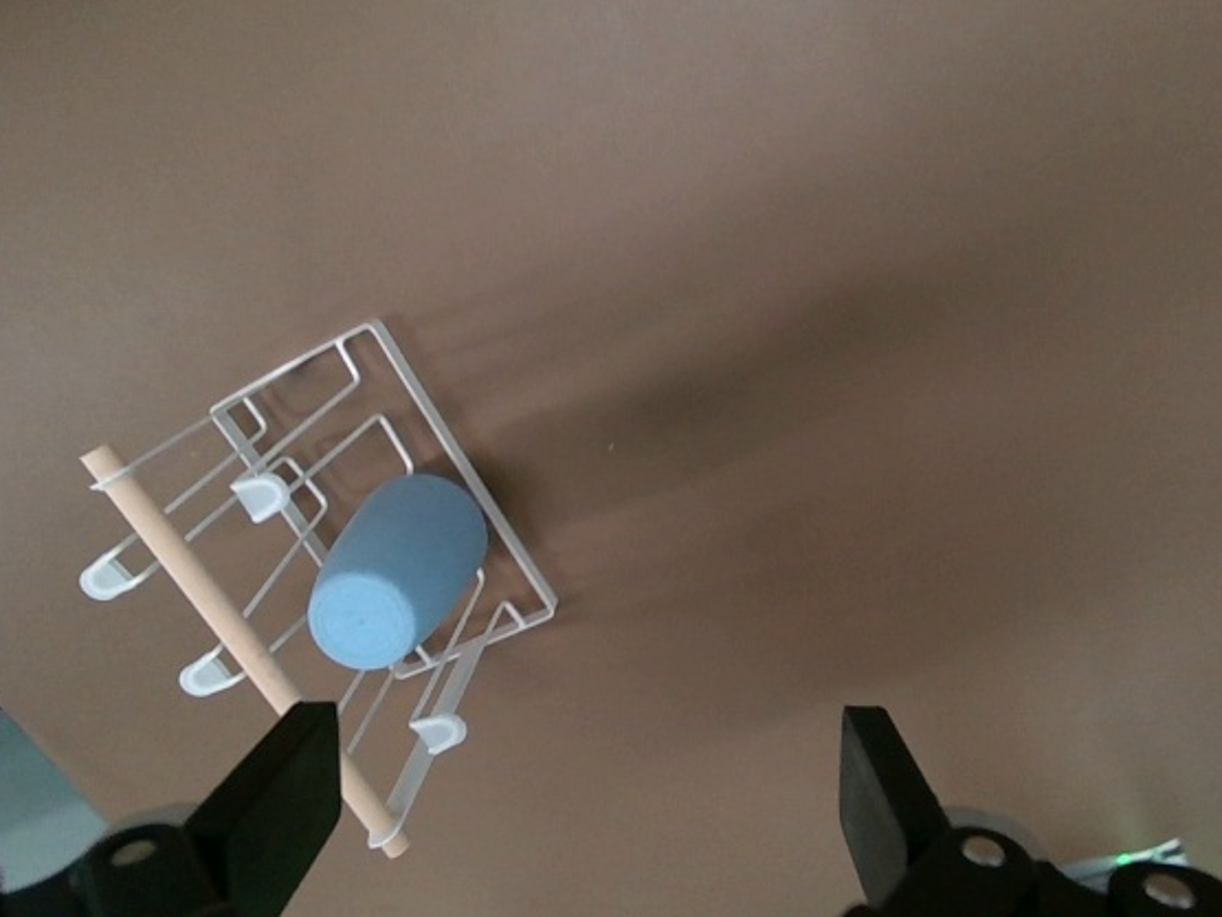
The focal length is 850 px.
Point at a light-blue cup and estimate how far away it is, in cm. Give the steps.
Position in the image: (394, 570)
Opposite edges: (340, 532), (452, 614)
Apparent span = √((452 - 340)² + (614 - 532)²) = 139 px
Physical span ≈ 7.5 cm
Distance = focal length × physical span / apparent span = 850 × 7.5 / 139 = 45.9 cm
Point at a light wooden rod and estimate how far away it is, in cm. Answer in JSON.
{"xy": [216, 603], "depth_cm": 39.4}
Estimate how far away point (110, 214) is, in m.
0.507
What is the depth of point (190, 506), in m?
0.577
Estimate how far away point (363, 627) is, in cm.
42.0
